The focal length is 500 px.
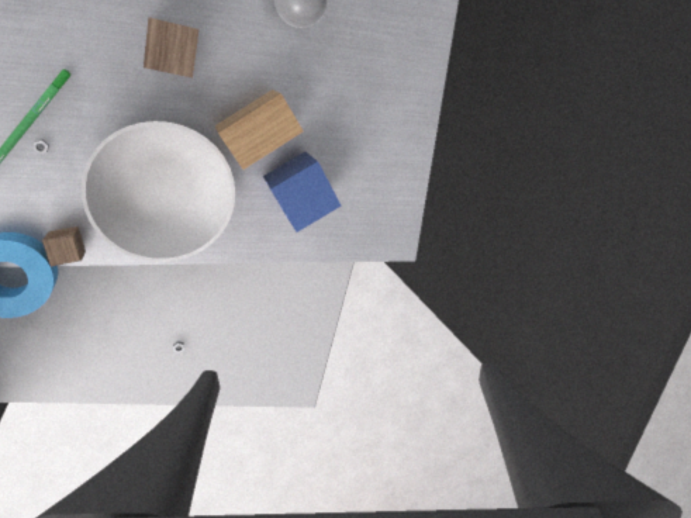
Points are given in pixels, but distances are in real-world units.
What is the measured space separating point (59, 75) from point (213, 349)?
0.919 feet

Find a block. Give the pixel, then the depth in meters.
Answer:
[259, 128], 0.399 meters

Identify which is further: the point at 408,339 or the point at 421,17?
the point at 408,339

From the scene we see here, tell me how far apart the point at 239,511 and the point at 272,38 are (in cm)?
135.9

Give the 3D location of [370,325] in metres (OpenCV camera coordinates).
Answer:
(0.066, 0.172, 1.325)

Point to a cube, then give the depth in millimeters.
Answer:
[301,190], 424 millimeters

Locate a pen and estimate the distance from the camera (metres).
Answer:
[10,141], 0.379 metres

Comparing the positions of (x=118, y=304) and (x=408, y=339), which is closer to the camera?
(x=118, y=304)

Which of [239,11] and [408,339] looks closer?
[239,11]

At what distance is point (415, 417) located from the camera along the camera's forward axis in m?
1.50

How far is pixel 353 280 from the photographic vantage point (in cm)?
125.7

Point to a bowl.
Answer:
[158, 192]

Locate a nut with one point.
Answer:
[44,144]

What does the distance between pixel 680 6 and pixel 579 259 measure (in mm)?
309

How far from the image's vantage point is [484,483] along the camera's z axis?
1700mm

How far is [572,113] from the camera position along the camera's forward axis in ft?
2.25

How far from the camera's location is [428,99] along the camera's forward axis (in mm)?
476

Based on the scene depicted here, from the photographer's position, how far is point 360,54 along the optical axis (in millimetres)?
440

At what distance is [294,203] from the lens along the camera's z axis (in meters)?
0.43

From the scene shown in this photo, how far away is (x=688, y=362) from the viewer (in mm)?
1792

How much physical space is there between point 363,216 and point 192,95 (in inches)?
7.71

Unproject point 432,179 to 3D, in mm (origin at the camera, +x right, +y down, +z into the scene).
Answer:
(176, -161, 1011)
